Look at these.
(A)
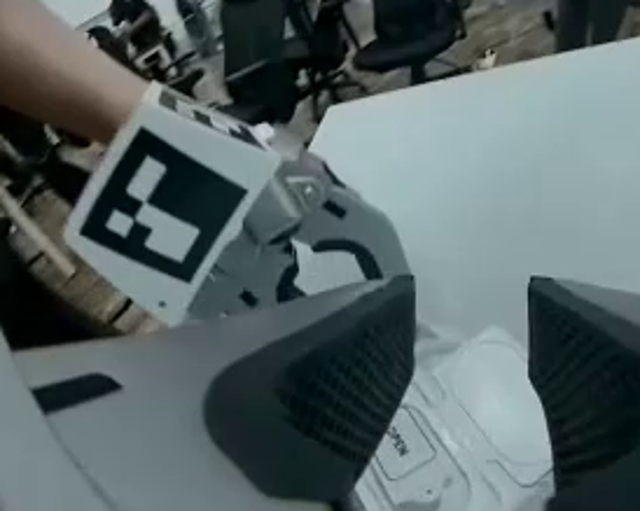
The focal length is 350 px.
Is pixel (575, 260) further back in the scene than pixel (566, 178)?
No.
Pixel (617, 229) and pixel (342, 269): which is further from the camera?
pixel (342, 269)
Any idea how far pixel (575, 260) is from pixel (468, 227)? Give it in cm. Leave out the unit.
10.3
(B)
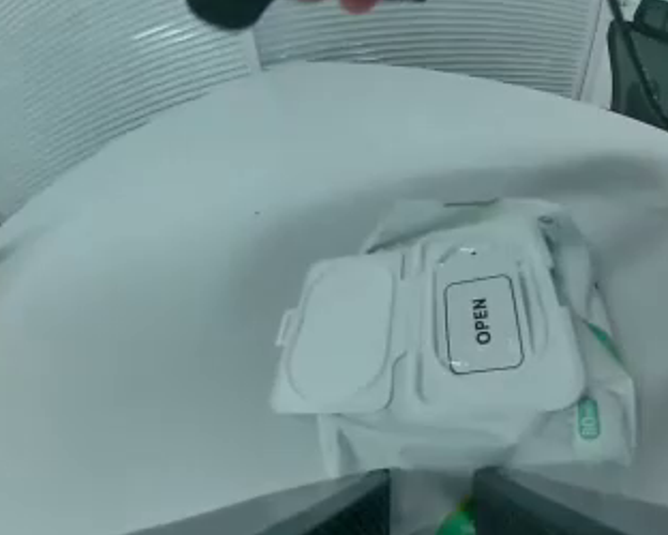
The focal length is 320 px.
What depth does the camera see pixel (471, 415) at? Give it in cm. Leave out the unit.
9.6
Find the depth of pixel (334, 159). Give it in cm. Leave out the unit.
36.8
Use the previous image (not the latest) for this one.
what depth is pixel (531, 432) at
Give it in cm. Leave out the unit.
20.4
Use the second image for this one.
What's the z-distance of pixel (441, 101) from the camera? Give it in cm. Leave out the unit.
45.9
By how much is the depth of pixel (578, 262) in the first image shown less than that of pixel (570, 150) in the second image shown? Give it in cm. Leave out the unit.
6.5
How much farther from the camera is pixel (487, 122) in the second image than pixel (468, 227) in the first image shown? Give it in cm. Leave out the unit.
7.0
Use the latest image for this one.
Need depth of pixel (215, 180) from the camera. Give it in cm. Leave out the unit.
39.8
